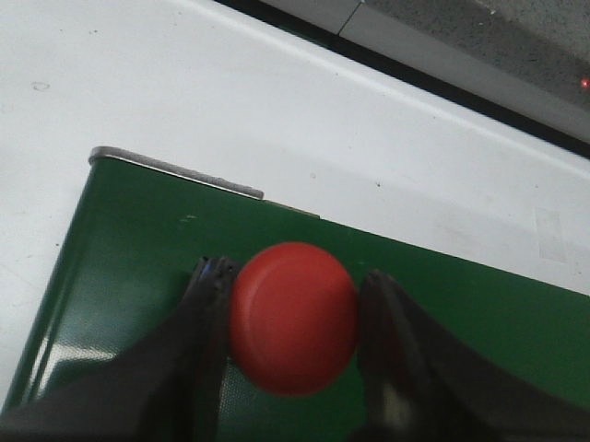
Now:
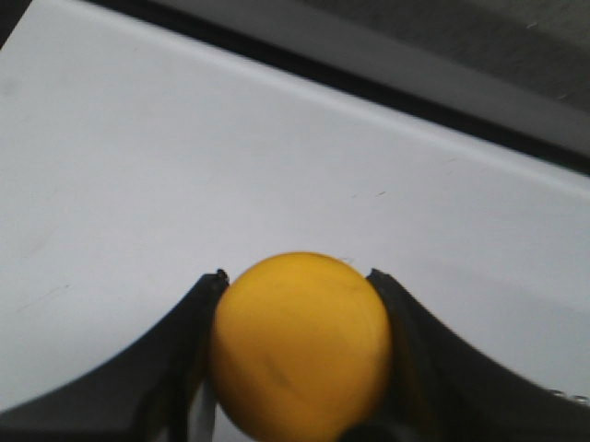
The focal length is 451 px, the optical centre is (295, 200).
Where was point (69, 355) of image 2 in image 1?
out of view
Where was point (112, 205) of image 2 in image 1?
out of view
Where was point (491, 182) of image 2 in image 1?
[215, 39]
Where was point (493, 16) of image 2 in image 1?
out of view
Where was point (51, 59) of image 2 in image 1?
out of view
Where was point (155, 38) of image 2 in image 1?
out of view
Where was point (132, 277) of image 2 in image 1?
out of view
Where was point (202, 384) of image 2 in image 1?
on the gripper
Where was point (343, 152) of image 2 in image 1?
out of view
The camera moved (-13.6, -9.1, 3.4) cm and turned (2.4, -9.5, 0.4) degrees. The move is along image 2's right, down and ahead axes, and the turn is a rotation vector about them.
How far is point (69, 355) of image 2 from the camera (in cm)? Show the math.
Match in image 1: out of view, so can't triangulate
Depth by eye ≈ 21.4 cm
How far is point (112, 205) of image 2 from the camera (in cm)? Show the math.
Match in image 1: out of view, so can't triangulate
Depth by eye ≈ 24.4 cm
